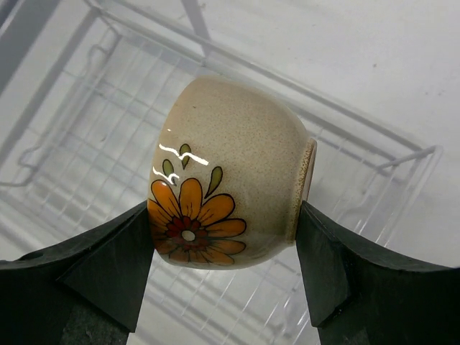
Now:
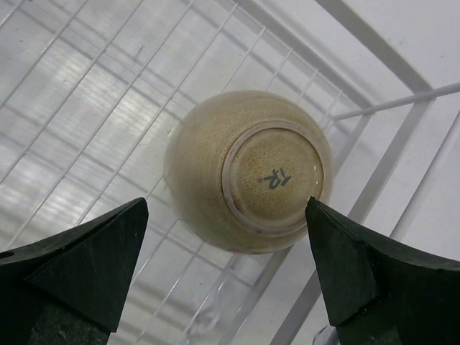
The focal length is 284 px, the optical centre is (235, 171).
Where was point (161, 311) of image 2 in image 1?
[242, 318]
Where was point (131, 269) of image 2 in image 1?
on the gripper
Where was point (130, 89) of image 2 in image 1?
hidden
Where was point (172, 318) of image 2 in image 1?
[250, 325]
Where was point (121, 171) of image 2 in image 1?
hidden
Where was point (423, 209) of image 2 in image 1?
out of view
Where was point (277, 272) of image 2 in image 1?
hidden
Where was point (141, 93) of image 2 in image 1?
hidden
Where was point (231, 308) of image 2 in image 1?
[295, 322]
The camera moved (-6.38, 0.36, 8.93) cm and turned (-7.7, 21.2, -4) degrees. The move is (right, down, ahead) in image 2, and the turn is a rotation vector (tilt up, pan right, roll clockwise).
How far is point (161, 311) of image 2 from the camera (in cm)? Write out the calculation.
In image 1: (242, 318)
Lens distortion: small
Corrected for the turn = (242, 318) rotated by (7.7, -21.2, 4) degrees = (126, 277)
Parallax in x = 126 - 161 = -35 px
Pixels from centre = 126 - 235 = -109 px
Depth = (focal length * move right - pixels from centre * move ahead) / parallax = (284 * (-6.38) - (-109) * 8.93) / (-35) = (-1811.92 - (-973.37)) / (-35) = -838.55 / (-35) = 24.0 cm
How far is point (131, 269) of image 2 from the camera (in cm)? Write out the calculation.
In image 1: it moves with the camera, so can't triangulate
Estimated depth ~ 12.9 cm
